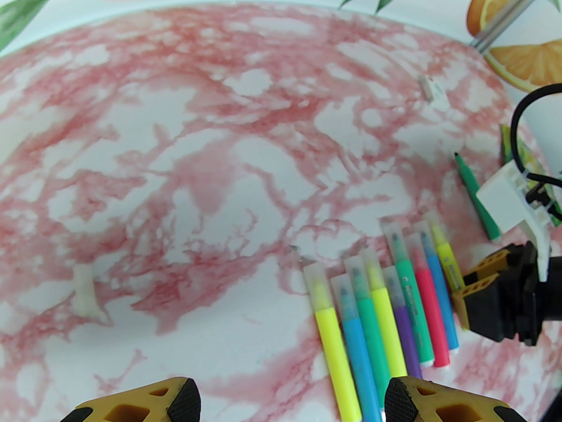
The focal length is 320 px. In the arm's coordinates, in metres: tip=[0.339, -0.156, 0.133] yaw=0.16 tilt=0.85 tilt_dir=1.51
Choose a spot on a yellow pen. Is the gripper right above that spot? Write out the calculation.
Yellow pen: at (315, 275)
Going straight down, the gripper lands at: (228, 365)
Error right in the image ≈ 0.065 m
Error up in the image ≈ 0.068 m
Image right, in the arm's axes = (cos(yaw), sin(yaw)) = (cos(0.16), sin(0.16)) = (0.987, 0.159)
Image up, in the arm's axes = (-sin(yaw), cos(yaw)) = (-0.159, 0.987)
Move = error right × image right + error up × image up = 0.065 × (0.987, 0.159) + 0.068 × (-0.159, 0.987) = (0.053, 0.077) m
Target = tip + move = (0.339, -0.156) + (0.053, 0.077) = (0.392, -0.079) m
Distance to move = √(0.053² + 0.077²) = 0.093 m
Lined up (within 0.02 m)? 0.093 ≥ 0.02, so no
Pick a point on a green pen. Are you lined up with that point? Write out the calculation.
Green pen: at (494, 234)
Going straight down, the gripper lands at: (228, 365)
Error right in the image ≈ 0.300 m
Error up in the image ≈ 0.124 m
Image right, in the arm's axes = (cos(yaw), sin(yaw)) = (cos(0.16), sin(0.16)) = (0.987, 0.159)
Image up, in the arm's axes = (-sin(yaw), cos(yaw)) = (-0.159, 0.987)
Move = error right × image right + error up × image up = 0.300 × (0.987, 0.159) + 0.124 × (-0.159, 0.987) = (0.276, 0.170) m
Target = tip + move = (0.339, -0.156) + (0.276, 0.170) = (0.615, 0.014) m
Distance to move = √(0.276² + 0.170²) = 0.324 m
Lined up (within 0.02 m)? 0.324 ≥ 0.02, so no
